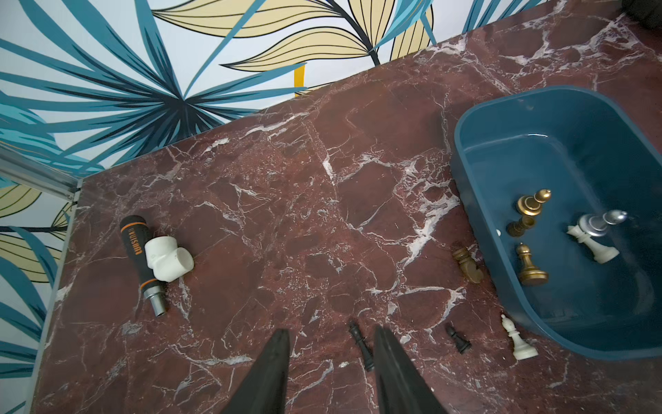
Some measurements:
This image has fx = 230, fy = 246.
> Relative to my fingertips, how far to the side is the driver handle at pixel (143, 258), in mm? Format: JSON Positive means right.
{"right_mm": -263}
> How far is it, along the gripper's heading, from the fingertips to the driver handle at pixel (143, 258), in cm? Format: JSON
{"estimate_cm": 19.7}
